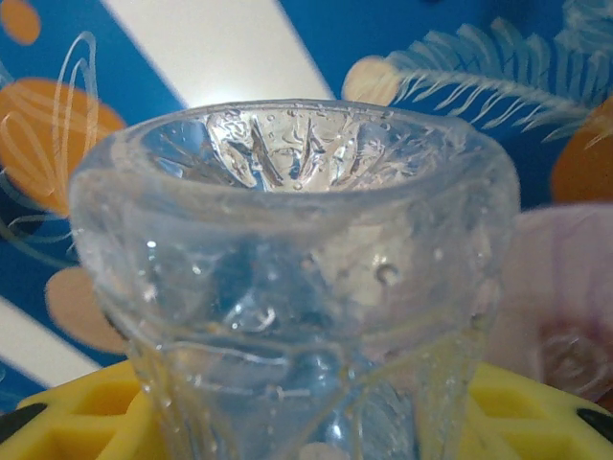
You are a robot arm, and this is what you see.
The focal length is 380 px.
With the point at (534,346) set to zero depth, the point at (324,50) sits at -5 centimeters.
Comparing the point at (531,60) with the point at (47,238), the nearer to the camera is the point at (531,60).
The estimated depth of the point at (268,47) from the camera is 33 centimeters.
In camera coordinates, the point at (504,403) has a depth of 7 centimeters.
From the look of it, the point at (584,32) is 30 centimeters from the camera.
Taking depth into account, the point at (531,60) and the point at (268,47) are 23 centimeters apart.
